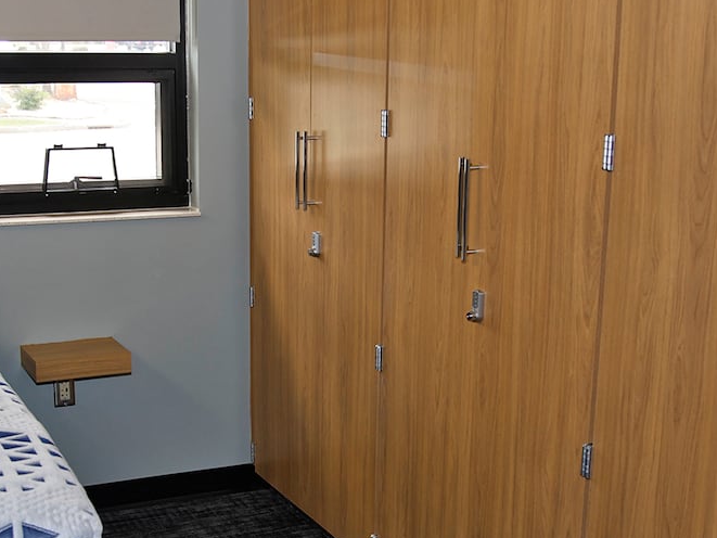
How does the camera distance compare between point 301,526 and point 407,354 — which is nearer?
point 407,354

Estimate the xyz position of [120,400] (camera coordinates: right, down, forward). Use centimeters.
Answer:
(-87, 48, 411)

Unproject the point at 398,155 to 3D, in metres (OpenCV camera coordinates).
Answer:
(0.11, -0.31, 3.20)

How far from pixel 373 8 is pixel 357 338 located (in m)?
0.98

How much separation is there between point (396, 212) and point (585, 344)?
2.90 ft

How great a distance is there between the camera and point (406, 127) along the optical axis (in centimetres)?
315

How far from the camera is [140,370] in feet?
13.5

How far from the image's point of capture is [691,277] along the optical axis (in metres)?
2.22

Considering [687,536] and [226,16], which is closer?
[687,536]

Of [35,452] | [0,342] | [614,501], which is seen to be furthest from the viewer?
[0,342]

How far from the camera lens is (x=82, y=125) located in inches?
160

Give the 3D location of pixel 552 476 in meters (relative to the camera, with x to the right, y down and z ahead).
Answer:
(0.45, 0.48, 2.63)

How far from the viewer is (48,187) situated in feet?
13.2

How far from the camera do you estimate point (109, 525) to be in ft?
12.9

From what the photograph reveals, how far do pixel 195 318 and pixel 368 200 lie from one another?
111 cm

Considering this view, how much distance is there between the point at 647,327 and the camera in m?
2.33

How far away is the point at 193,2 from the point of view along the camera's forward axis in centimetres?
410

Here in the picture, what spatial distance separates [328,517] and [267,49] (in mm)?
1618

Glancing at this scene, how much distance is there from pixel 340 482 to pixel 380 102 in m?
1.24

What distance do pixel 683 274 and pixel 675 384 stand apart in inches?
8.6

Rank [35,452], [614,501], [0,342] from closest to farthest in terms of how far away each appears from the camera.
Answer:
[35,452]
[614,501]
[0,342]

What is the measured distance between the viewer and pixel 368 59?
3317 millimetres

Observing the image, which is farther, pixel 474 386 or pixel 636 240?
pixel 474 386
